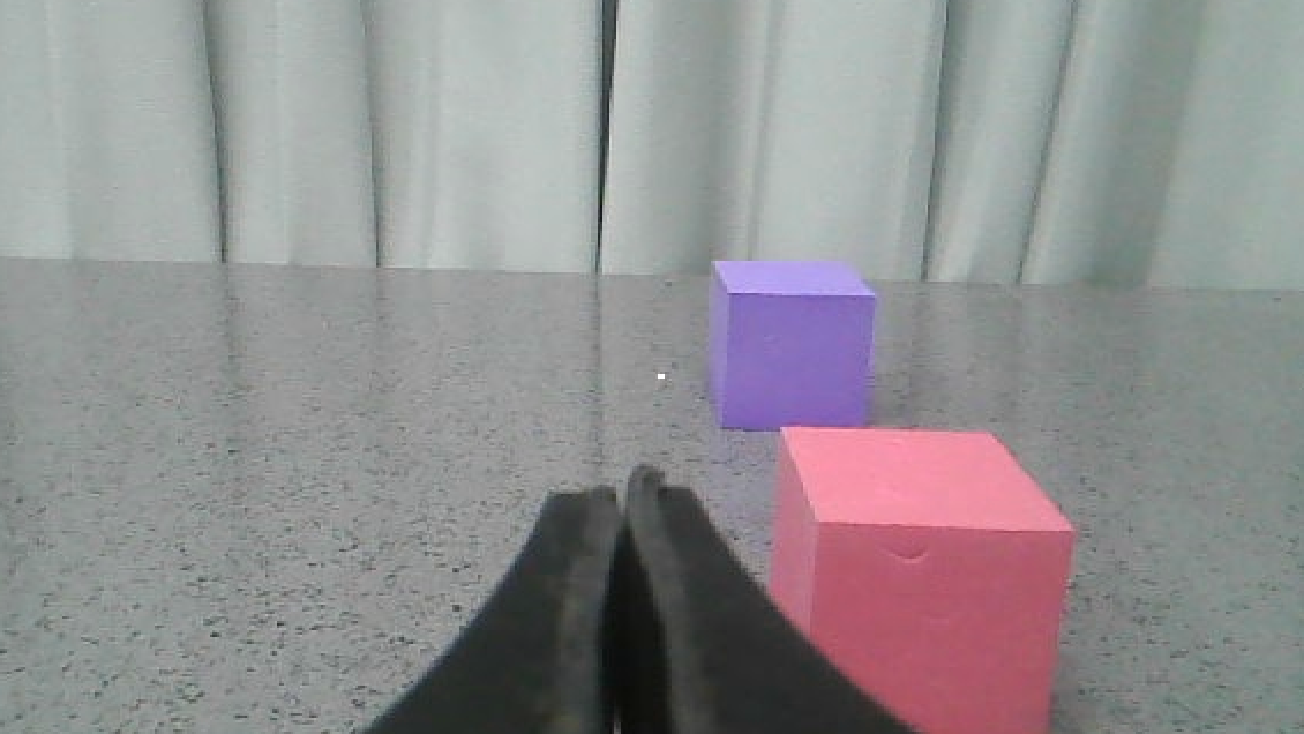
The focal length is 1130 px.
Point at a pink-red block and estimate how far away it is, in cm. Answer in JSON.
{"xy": [922, 555], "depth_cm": 26.7}
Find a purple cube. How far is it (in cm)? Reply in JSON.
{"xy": [788, 319], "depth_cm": 46.7}
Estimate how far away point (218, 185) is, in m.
0.725
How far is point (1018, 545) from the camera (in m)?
0.266
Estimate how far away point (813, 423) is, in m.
0.480
